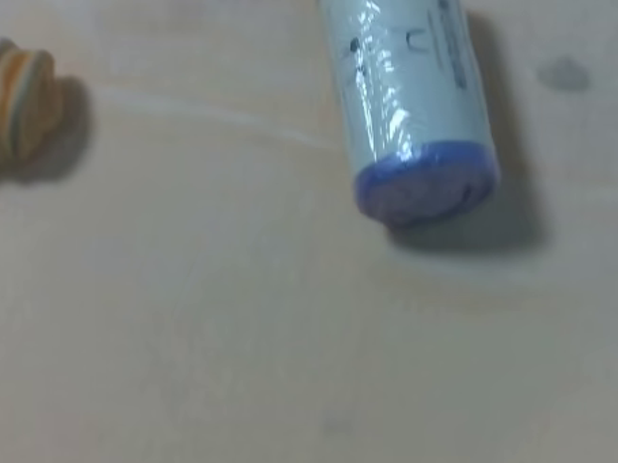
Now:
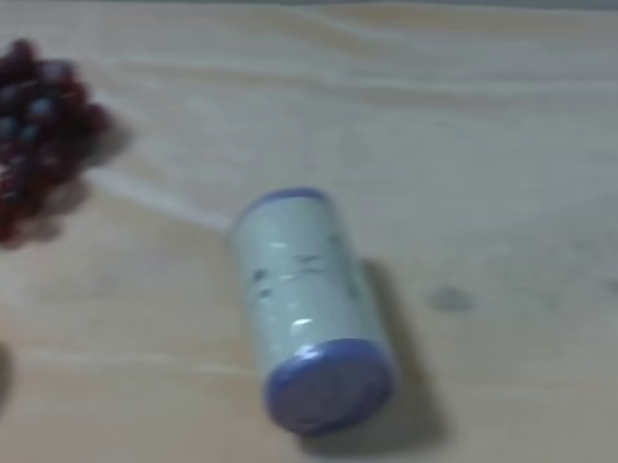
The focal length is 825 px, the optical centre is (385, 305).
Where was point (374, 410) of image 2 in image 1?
[467, 207]
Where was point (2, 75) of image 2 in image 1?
out of view
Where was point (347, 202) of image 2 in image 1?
out of view
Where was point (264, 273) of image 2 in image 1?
[360, 43]
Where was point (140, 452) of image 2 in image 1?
[223, 223]
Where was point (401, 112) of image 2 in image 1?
out of view
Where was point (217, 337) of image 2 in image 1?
[303, 97]
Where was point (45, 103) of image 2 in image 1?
out of view
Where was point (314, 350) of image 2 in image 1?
[412, 151]
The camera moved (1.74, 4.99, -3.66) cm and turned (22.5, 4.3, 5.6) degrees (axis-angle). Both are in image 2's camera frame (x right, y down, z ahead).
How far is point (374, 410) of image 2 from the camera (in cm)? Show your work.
Same point in image 1: (467, 207)
Lens distortion: small
Corrected for the turn = (467, 207) rotated by (-22.5, -4.3, -5.6) degrees = (412, 532)
Shift in y = 532 - 410 = 122 px
Pixels from centre = 532 - 305 = 227 px
Depth = (focal length * move down - pixels from centre * move ahead) / shift = (825 * 4.99 - 227 * (-3.66)) / 122 = (4116.75 - (-830.82)) / 122 = 4947.57 / 122 = 40.6 cm
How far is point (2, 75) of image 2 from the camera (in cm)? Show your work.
Same point in image 1: out of view, so can't triangulate
Depth by eye ~ 53.2 cm
